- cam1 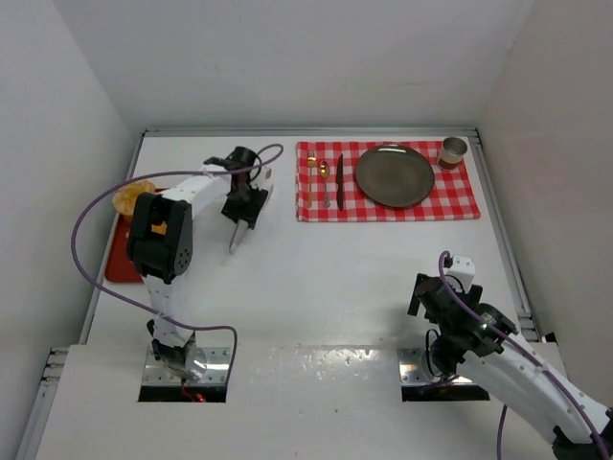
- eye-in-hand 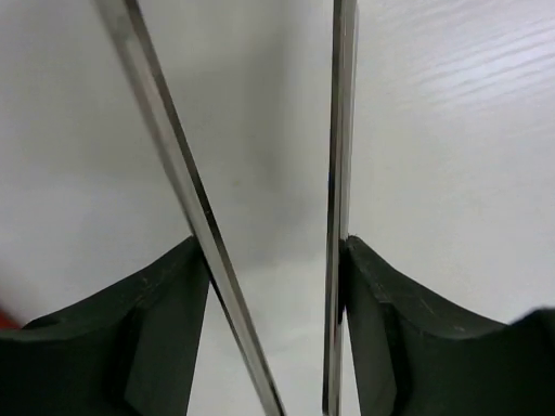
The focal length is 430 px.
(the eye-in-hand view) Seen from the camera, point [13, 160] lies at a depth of 16.9 cm.
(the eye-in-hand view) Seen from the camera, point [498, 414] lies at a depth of 4.5 cm.
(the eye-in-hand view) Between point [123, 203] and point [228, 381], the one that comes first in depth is point [123, 203].
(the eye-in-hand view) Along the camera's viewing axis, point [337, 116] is 15.1 cm out.
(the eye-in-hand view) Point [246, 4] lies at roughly 12.8 cm from the camera.
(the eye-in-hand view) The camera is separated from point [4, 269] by 20.9 cm.
